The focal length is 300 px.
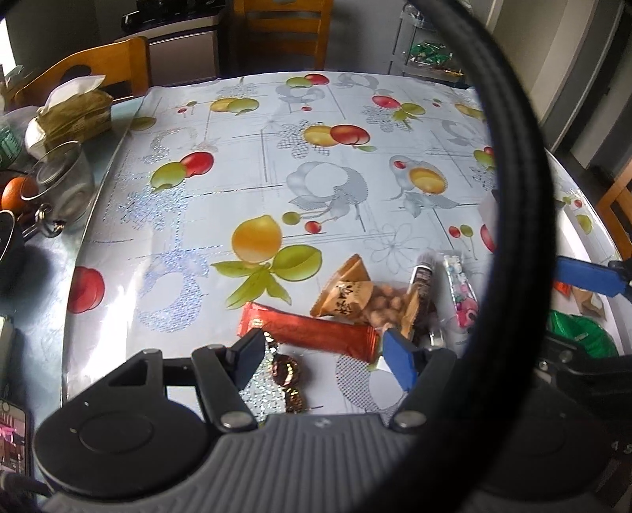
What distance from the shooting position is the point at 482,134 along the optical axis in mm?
489

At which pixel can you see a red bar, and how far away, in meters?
(311, 329), 0.243 meters

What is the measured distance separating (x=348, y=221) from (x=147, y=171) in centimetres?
28.9

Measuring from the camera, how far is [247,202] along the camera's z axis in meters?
0.331

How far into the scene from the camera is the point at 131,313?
24.3 cm

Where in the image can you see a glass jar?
(63, 183)

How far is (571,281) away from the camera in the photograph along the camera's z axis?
14.6 cm

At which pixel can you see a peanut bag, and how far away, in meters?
(367, 299), 0.231 meters

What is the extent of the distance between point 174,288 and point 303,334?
0.449ft

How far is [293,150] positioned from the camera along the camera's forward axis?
390 mm

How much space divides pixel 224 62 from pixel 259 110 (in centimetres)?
82.2

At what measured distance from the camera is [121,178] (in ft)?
1.096

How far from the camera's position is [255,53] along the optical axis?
104.3 centimetres

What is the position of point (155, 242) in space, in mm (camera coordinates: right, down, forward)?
(-185, -24, 289)

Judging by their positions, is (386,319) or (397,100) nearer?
(386,319)

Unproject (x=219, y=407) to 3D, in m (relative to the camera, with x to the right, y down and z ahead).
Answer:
(-0.026, 0.036, 0.064)

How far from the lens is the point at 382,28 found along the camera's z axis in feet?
3.589

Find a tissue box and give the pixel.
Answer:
(75, 115)

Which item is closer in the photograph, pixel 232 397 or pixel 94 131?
pixel 232 397

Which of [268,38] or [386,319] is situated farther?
[268,38]

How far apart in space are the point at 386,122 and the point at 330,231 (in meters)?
0.270

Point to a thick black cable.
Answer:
(509, 197)

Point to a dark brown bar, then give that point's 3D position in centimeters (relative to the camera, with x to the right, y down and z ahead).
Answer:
(424, 284), at (9.8, 2.0, 27.1)
